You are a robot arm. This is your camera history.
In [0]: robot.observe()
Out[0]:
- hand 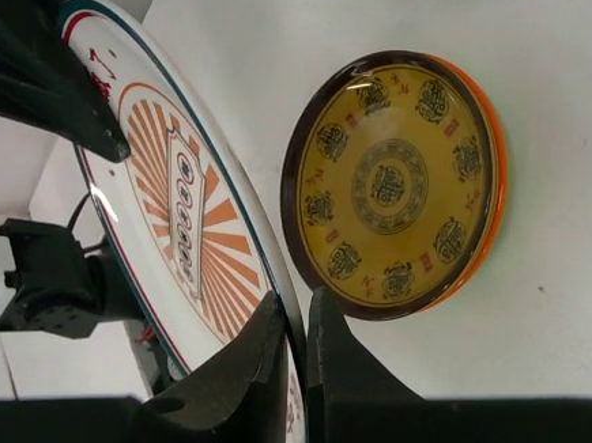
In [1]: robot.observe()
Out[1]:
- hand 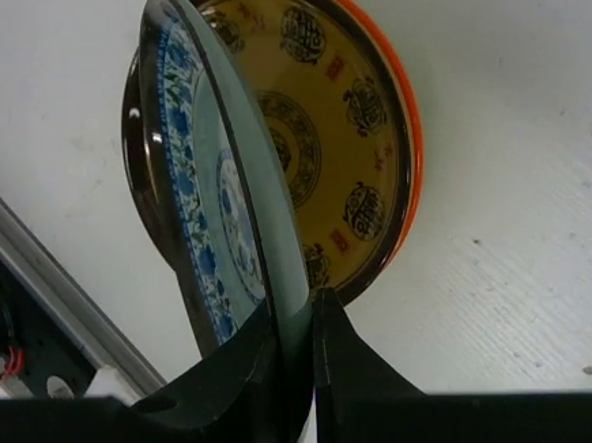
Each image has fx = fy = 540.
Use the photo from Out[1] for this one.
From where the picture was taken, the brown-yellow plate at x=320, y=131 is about 22.6 cm away.
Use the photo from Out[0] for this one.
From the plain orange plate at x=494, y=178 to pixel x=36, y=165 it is 68.7 cm.
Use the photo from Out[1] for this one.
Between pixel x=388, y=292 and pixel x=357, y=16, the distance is 12.5 cm.
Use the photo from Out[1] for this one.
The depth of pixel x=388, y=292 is 25.4 cm.
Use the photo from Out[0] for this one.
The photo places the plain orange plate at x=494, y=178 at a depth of 24.6 cm.
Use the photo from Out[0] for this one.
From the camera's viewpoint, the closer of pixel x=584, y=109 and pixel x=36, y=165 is pixel x=584, y=109.
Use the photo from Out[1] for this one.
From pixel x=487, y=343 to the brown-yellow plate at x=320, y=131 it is 11.9 cm.
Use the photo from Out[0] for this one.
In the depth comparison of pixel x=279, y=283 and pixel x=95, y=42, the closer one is pixel x=279, y=283.
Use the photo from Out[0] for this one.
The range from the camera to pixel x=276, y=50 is 41.5 cm.
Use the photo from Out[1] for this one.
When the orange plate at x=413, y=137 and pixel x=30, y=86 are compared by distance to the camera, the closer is the orange plate at x=413, y=137.
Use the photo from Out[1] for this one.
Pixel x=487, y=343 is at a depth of 23.5 cm.
